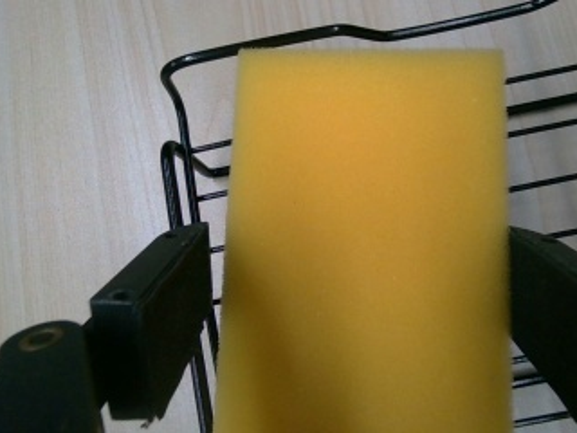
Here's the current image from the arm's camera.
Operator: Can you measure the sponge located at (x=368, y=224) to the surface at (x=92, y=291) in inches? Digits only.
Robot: 5.2
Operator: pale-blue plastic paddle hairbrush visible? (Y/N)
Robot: N
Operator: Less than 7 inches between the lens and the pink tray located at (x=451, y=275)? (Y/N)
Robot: no pink tray in this image
